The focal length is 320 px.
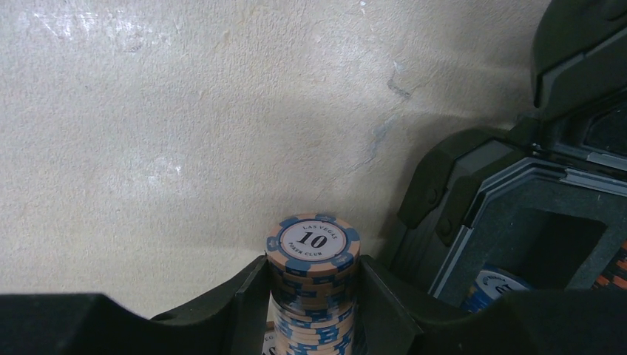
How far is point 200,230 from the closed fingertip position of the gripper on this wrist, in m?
0.056

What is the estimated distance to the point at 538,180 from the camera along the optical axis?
0.102 m

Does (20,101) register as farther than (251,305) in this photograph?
Yes

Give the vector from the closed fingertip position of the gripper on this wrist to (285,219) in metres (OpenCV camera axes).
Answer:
(-0.014, -0.018, 0.009)

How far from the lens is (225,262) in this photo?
0.161 meters

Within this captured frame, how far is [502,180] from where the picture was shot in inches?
3.93

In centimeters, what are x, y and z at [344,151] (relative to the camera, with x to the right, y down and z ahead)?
(1.1, -1.3, 14.4)

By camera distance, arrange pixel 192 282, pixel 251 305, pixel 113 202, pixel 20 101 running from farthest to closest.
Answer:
pixel 192 282, pixel 113 202, pixel 20 101, pixel 251 305

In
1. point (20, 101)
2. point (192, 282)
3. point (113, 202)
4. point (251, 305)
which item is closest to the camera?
point (251, 305)

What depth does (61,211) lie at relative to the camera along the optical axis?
139mm

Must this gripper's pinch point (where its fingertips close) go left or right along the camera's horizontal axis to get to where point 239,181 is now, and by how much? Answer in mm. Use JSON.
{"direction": "left", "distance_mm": 34}

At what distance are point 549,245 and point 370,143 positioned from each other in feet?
0.285

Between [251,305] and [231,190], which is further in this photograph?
[231,190]

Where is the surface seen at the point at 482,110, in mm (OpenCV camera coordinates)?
(74, -32, 144)

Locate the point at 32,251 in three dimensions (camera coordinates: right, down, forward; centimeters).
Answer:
(-13.2, 3.2, 14.5)

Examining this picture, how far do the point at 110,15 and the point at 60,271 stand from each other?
0.120 m

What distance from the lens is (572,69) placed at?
0.250 feet

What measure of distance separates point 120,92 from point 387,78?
0.105 metres

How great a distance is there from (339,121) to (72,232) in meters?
0.130

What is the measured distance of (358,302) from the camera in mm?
136

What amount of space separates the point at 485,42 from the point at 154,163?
0.485 feet

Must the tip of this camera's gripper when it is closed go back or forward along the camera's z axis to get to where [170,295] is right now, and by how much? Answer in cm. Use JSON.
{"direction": "forward", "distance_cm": 1.9}

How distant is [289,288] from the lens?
0.124m

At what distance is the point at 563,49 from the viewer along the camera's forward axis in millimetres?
79

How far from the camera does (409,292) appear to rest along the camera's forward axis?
0.092m

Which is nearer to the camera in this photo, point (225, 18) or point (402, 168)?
point (225, 18)

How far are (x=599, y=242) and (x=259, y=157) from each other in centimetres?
13.5
